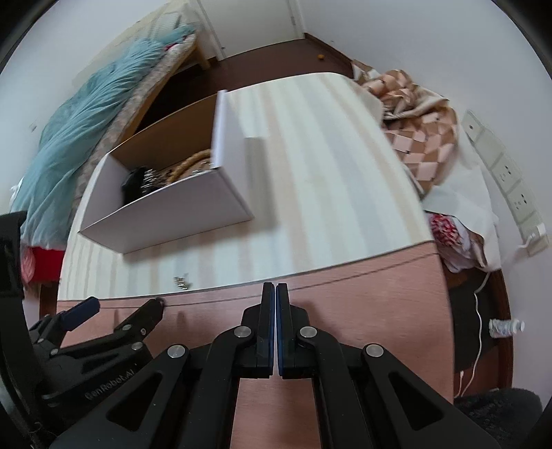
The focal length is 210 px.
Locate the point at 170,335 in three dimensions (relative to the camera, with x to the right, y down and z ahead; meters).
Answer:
(-0.094, 0.091, 0.160)

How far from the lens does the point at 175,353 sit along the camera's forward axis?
62mm

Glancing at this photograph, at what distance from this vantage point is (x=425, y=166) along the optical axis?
1.406 feet

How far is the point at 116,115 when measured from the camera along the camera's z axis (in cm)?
49.1

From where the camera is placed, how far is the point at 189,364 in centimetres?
6.3

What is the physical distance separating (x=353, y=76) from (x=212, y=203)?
1401 mm

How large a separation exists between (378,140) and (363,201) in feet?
0.279

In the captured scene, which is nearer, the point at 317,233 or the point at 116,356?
the point at 116,356

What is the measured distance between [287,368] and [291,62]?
1788 millimetres

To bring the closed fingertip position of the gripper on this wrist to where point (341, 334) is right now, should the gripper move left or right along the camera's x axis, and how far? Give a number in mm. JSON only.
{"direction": "right", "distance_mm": 46}

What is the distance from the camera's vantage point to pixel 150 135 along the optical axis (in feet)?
0.659

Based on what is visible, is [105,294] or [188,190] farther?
[105,294]

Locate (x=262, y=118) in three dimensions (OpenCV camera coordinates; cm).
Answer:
(-1.6, -15.1, 24.8)

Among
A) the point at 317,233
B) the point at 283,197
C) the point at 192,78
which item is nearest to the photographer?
the point at 317,233

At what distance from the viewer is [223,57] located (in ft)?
5.275

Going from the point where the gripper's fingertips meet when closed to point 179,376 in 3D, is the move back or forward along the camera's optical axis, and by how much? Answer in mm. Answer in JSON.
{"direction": "back", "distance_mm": 77}

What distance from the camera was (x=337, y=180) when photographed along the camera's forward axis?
184 millimetres

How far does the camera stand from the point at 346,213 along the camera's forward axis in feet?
0.554

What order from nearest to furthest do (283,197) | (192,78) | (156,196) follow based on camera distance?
1. (156,196)
2. (283,197)
3. (192,78)

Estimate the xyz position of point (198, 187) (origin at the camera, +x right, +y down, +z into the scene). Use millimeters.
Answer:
(-52, -32, 136)

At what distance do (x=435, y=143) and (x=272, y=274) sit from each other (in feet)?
1.896

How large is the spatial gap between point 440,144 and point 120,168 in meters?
0.694

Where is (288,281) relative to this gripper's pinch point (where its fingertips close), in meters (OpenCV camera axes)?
(0.009, -0.001, 0.029)

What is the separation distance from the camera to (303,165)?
200 millimetres

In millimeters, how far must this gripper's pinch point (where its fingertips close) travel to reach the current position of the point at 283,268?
36

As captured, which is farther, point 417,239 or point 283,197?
point 283,197

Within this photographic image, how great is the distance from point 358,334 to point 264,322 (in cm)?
8.4
